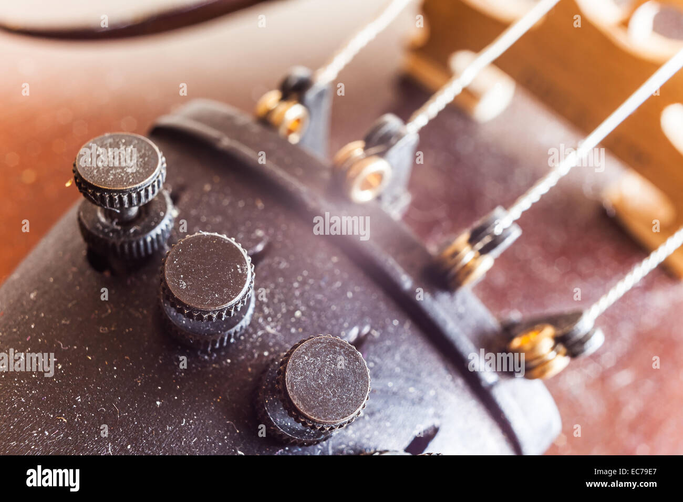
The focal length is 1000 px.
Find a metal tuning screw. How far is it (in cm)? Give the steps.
Position in the image: (122, 195)
Edge pixels: (111, 134), (133, 258)
Span in the image = √((133 - 111)² + (258 - 134)²) = 126 px
Actual span ≈ 1.1 cm
Depth = focal length · actual span / span in the image = 1000 · 1.1 / 126 = 8.7 cm
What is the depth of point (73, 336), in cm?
9.0
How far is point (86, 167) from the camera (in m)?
0.09
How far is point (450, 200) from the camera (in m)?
0.13
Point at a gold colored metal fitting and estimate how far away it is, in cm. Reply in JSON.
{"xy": [361, 172], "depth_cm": 10.2}
